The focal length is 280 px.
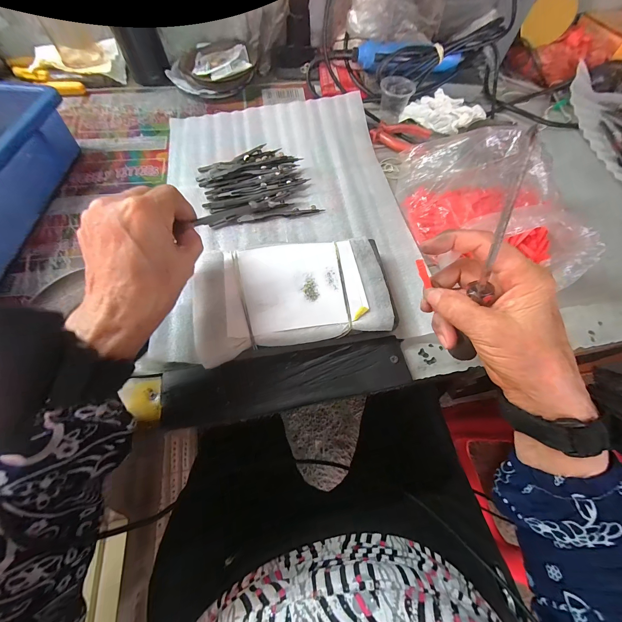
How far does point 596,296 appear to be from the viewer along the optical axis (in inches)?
12.93

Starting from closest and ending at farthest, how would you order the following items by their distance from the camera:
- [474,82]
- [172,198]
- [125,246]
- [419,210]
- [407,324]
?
[125,246] → [172,198] → [407,324] → [419,210] → [474,82]

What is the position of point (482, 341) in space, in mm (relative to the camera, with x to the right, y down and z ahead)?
(117, 21, 190)

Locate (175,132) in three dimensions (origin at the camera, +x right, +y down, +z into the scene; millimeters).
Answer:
(-200, -264, 413)

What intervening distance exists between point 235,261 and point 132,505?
1.442 ft

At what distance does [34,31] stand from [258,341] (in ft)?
2.072

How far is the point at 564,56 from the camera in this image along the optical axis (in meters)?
0.498

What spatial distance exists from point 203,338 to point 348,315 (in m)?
0.135

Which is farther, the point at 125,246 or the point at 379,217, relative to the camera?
the point at 379,217

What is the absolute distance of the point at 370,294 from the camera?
275 millimetres

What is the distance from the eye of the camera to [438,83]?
0.462 metres

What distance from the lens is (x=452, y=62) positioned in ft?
1.443

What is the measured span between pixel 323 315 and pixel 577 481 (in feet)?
0.713

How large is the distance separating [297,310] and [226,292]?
0.231 feet

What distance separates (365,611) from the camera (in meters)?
0.192

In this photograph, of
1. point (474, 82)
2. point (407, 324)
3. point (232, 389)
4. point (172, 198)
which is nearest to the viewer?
point (172, 198)

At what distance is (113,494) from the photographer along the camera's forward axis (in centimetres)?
40.7

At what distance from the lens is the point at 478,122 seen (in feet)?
1.427

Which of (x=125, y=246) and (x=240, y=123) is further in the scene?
(x=240, y=123)

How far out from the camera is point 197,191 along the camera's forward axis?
0.363 m

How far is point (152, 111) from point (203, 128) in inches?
3.87

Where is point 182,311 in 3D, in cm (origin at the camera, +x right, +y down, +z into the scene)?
(-13.2, 0.1, 28.7)

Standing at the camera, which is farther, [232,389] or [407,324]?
[407,324]
